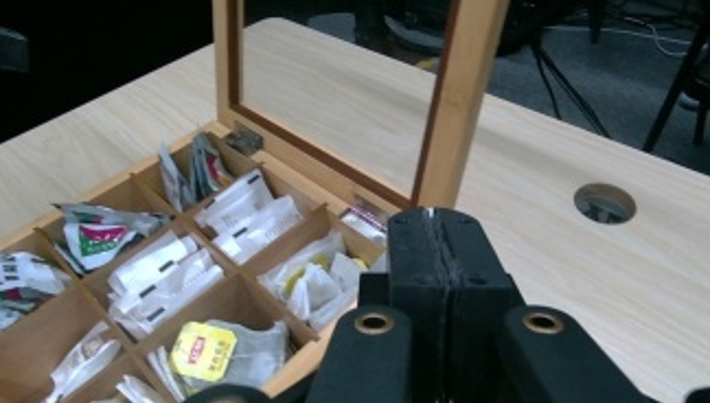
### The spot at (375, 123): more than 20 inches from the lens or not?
Nope.

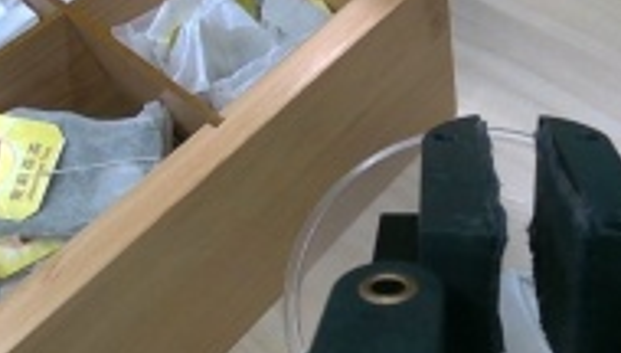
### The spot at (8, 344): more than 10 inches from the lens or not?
Nope.

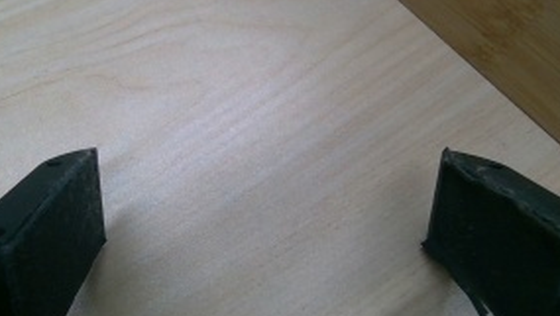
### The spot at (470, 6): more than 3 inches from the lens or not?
Yep.

